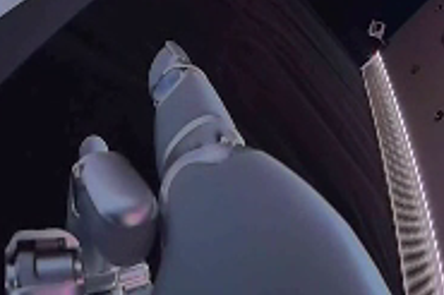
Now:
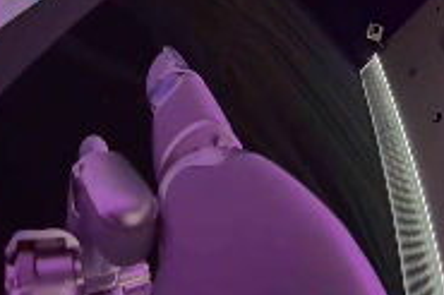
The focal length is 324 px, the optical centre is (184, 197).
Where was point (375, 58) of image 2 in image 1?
[377, 56]
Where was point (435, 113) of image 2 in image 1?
[437, 112]
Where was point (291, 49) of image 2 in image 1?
[293, 44]
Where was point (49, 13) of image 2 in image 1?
[53, 1]
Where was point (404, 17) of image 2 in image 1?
[406, 15]
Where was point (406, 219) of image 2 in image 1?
[406, 216]
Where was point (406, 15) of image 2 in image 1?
[409, 13]
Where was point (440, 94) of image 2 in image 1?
[441, 93]
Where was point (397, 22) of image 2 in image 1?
[399, 20]
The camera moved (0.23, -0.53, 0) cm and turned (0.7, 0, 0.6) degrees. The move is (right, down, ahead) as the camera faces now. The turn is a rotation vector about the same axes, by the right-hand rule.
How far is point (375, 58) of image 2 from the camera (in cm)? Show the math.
Match in image 1: (377, 56)
Lens distortion: too large to triangulate
Estimated depth ~ 240.8 cm
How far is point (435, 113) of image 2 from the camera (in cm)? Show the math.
Match in image 1: (437, 112)
Lens distortion: too large to triangulate
Estimated depth ~ 171.7 cm
